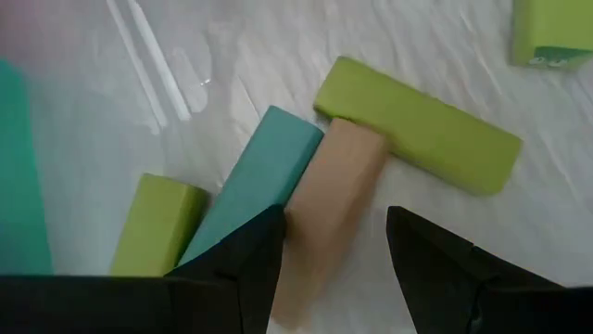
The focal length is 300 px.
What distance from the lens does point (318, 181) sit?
0.353 ft

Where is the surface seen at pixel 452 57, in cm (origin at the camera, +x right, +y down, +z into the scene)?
(6.5, -4.8, 12.6)

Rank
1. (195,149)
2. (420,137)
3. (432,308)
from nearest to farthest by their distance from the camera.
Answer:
(432,308)
(420,137)
(195,149)

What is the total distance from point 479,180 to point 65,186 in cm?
16.9

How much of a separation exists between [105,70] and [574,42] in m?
0.19

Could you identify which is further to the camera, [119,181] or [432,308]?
[119,181]

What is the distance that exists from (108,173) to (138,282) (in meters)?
0.11

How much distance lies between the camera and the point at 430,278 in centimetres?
7.4

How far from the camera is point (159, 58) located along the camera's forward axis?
13.7 centimetres

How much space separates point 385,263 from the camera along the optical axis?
116 millimetres

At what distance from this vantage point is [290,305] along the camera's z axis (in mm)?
103

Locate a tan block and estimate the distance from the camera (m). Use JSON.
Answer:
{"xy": [323, 209], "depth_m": 0.106}

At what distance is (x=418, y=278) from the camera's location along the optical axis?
0.264ft

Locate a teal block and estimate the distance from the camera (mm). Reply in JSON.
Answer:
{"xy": [255, 181], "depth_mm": 109}

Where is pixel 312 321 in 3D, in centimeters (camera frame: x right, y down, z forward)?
(0.5, 5.8, 11.5)

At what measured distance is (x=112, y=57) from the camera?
0.14 meters

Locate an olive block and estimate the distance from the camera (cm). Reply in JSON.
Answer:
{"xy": [418, 125], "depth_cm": 10.8}

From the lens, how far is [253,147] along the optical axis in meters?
0.11

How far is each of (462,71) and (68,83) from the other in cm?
17.7

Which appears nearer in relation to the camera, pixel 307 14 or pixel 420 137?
pixel 420 137
